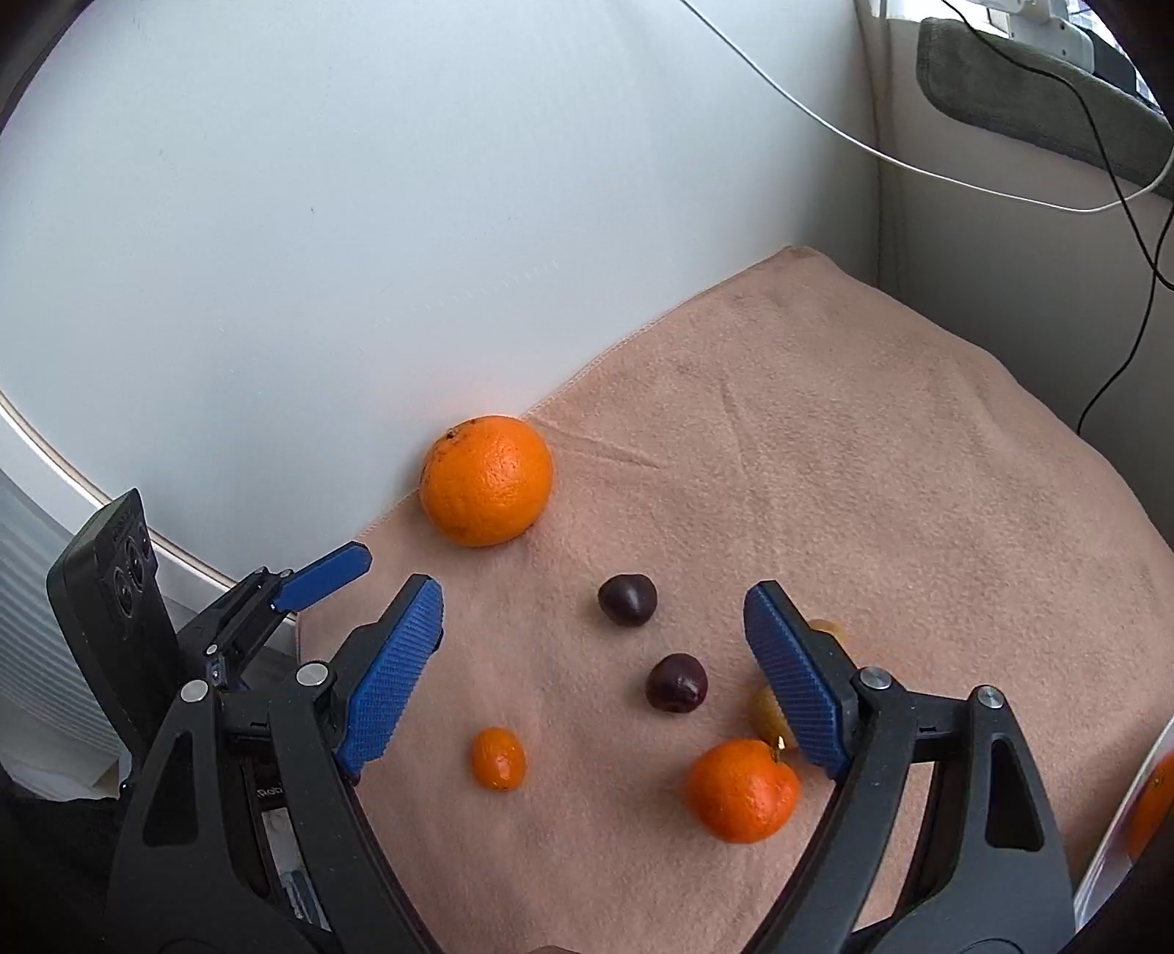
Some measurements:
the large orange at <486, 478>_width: 71 mm
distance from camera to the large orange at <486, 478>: 208 mm
